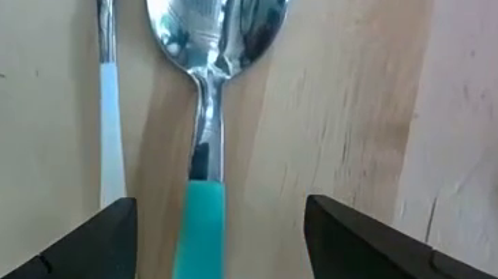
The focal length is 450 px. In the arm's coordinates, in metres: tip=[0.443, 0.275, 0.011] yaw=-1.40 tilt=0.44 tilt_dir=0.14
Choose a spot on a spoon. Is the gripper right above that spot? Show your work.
Spoon: at (212, 108)
Spot straight below the gripper: (230, 219)
Offset right in the picture ≈ -0.005 m
Offset up in the picture ≈ 0.029 m
Picture right, in the arm's axes = (cos(yaw), sin(yaw)) = (cos(-1.40), sin(-1.40)) = (0.170, -0.985)
Picture up, in the arm's axes = (-sin(yaw), cos(yaw)) = (0.985, 0.170)
Move = offset right · picture right + offset up · picture up = -0.005 · (0.170, -0.985) + 0.029 · (0.985, 0.170) = (0.028, 0.010) m
Target = tip + move = (0.443, 0.275) + (0.028, 0.010) = (0.471, 0.285) m
Length of the move = √(0.028² + 0.010²) = 0.030 m
Lined up (within 0.02 m)? 0.030 ≥ 0.02, so no
